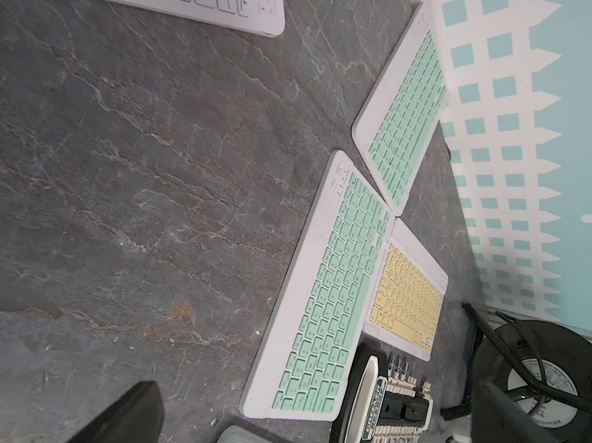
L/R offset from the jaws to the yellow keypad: right by 5.7 inches
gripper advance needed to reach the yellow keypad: 12.4 inches
